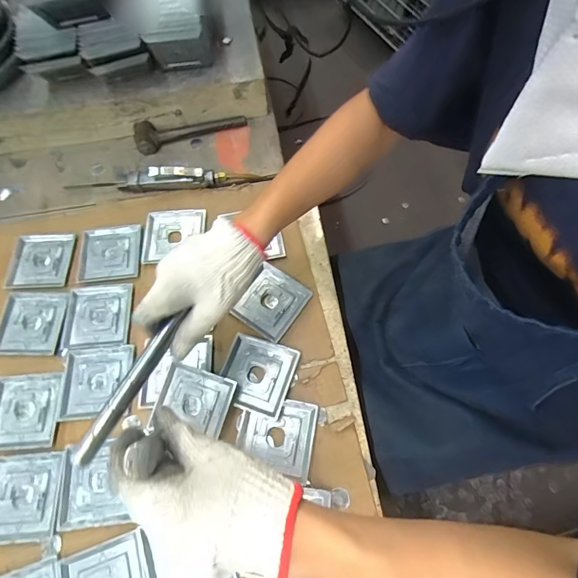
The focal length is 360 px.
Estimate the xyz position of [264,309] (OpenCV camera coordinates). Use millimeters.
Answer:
(-34, 29, 494)

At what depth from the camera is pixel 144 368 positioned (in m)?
0.344

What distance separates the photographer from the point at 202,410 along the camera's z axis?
436 millimetres

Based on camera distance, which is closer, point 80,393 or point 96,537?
point 96,537

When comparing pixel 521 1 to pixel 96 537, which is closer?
pixel 521 1

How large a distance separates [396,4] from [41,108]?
4.865 ft

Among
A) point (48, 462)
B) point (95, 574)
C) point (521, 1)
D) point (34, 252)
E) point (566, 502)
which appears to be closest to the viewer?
point (521, 1)

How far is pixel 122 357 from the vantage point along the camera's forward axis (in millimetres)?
481

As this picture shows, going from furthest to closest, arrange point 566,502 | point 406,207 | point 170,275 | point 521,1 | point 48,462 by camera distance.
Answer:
point 406,207, point 566,502, point 48,462, point 170,275, point 521,1

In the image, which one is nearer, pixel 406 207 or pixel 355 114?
pixel 355 114

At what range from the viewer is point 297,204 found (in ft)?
1.291

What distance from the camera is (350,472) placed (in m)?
0.421

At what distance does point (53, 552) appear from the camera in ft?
1.315

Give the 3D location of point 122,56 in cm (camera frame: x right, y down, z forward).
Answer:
(-24.4, -34.1, 52.7)

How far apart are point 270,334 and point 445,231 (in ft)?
1.012

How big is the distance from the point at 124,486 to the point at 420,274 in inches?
17.15

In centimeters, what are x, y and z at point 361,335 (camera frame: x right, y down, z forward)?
(10.6, 6.8, 52.4)

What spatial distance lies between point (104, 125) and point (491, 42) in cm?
59.0

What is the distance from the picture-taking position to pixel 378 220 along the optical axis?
52.41 inches

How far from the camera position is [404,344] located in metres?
0.490

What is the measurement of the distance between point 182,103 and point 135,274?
0.303 m

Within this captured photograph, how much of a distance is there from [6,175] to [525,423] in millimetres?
911

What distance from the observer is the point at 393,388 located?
18.83 inches
